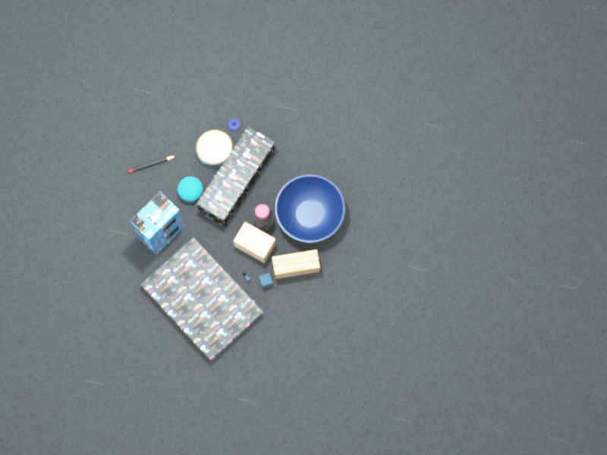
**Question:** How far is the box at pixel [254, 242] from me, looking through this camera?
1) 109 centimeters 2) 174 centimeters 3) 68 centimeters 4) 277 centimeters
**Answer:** 4) 277 centimeters

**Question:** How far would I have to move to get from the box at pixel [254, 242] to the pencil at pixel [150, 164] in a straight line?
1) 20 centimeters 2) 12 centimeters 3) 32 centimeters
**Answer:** 3) 32 centimeters

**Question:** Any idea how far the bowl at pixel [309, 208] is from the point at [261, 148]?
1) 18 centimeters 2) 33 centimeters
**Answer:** 1) 18 centimeters

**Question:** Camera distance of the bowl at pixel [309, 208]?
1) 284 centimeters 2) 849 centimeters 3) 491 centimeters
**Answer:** 1) 284 centimeters

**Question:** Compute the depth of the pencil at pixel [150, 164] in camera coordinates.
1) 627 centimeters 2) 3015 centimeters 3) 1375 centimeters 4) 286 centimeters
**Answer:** 4) 286 centimeters

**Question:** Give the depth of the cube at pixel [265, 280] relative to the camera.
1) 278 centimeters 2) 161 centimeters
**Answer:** 1) 278 centimeters

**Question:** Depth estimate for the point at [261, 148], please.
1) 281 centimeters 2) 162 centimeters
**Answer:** 1) 281 centimeters

